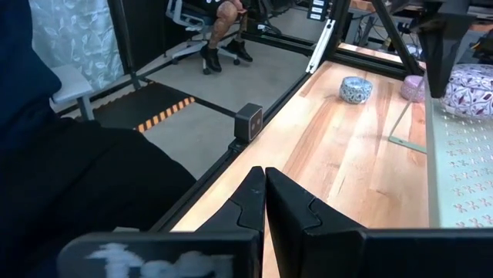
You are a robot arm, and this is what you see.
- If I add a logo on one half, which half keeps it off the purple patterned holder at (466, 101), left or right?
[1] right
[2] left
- [2]
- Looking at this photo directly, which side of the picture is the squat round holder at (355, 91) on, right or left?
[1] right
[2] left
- [1]
